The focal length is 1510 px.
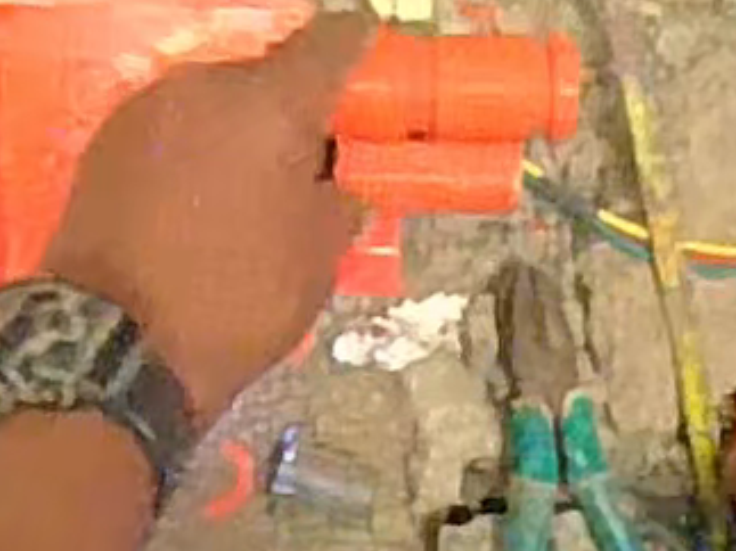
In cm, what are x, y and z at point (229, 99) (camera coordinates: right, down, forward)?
(-3.9, -5.0, 43.4)

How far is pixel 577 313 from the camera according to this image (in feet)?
1.906

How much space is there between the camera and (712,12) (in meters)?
0.586

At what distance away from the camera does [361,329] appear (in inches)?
22.61

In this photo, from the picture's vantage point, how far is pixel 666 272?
1.829 ft

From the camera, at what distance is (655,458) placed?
57.8cm

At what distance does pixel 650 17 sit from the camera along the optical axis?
58.2cm

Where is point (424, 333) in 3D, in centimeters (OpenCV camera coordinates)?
(2.2, 2.2, 57.2)

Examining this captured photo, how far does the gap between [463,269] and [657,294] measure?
0.242 ft

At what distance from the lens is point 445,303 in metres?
0.574

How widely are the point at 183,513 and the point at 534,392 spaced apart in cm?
14.2

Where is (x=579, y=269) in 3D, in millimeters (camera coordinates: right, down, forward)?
(82, -2, 581)

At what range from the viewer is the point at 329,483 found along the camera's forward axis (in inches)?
22.83

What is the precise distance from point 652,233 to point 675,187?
19 millimetres

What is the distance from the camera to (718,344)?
0.564 meters

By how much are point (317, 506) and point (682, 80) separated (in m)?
0.215

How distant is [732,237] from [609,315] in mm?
55

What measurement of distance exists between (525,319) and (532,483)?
0.064 metres
